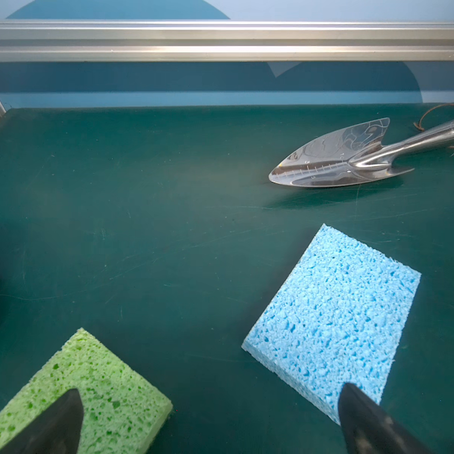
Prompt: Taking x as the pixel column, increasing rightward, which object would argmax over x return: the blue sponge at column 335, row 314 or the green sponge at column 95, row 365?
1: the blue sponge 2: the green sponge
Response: 1

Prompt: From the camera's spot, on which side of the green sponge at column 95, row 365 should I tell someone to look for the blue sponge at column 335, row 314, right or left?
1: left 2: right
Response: 2

